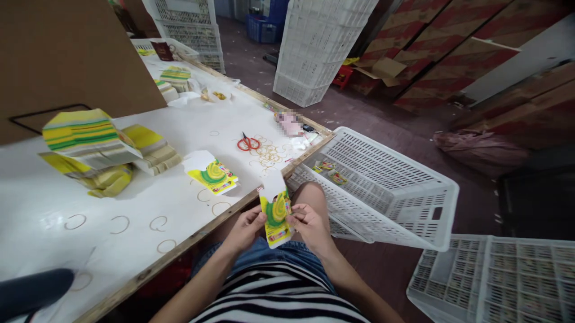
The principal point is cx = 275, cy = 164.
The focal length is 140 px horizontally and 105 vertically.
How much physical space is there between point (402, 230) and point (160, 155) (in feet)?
2.606

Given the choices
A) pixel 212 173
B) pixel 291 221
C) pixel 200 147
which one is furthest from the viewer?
pixel 200 147

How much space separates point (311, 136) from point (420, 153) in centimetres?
179.0

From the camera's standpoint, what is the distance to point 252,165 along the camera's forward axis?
470 millimetres

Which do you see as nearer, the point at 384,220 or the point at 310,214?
the point at 310,214

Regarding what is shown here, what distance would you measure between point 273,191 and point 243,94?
68.0 cm

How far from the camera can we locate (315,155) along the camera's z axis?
3.127 feet

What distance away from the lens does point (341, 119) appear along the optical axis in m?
1.736

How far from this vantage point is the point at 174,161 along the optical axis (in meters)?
0.418

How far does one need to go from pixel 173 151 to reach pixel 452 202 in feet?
3.403

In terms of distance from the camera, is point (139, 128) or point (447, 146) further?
point (447, 146)

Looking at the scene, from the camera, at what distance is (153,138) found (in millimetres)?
405

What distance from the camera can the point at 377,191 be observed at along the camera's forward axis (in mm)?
874

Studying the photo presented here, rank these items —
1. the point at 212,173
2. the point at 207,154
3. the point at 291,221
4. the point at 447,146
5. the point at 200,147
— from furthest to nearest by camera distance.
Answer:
the point at 447,146 > the point at 200,147 > the point at 207,154 > the point at 212,173 > the point at 291,221

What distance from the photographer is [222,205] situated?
15.07 inches

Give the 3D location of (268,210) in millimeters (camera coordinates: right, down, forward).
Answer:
(-14, 116, 271)

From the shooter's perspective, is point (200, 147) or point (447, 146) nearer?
point (200, 147)

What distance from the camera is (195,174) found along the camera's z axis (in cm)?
36.5

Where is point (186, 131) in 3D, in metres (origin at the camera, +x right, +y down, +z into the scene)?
(-0.326, -0.154, 0.521)

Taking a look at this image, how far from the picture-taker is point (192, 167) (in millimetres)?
383

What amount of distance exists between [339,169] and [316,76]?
1.264 metres

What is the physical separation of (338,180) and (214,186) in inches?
27.24

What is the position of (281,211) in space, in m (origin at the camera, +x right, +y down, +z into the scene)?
(0.011, 0.128, 0.289)
